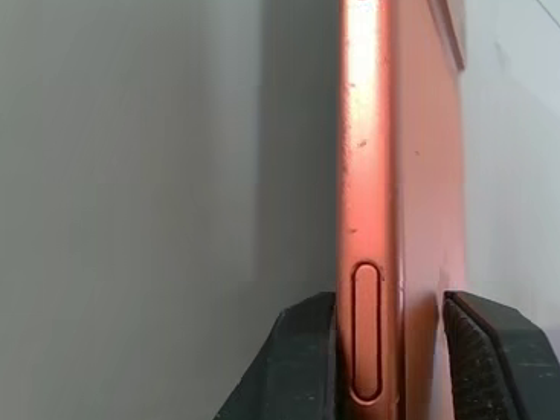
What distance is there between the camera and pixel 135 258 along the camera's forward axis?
100mm

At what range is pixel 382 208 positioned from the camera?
0.077m

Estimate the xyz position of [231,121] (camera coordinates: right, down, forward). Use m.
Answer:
(-0.009, -0.017, 0.121)

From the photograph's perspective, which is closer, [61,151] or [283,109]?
[61,151]

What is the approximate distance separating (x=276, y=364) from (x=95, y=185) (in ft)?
0.155

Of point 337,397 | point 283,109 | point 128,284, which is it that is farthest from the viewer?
point 283,109

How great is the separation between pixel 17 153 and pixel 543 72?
20.6cm

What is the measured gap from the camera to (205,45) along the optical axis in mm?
121

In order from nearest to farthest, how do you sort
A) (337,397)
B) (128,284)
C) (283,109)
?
(337,397) < (128,284) < (283,109)

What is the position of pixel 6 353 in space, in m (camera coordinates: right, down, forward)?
(-0.038, 0.020, 0.086)

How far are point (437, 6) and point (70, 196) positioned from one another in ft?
0.255

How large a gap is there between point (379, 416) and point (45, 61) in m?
0.075

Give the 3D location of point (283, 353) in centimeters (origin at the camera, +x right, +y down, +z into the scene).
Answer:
(0.0, 1.7, 7.1)

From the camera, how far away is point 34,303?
3.54 inches

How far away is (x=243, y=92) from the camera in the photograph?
0.409 ft

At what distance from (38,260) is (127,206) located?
0.017 meters

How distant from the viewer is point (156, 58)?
0.113 meters

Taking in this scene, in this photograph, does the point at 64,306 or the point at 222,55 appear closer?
the point at 64,306

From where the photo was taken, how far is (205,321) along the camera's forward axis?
0.106m

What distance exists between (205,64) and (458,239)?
0.061m

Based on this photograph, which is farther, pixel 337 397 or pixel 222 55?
pixel 222 55

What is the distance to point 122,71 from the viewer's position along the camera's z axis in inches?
4.26

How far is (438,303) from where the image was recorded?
99mm
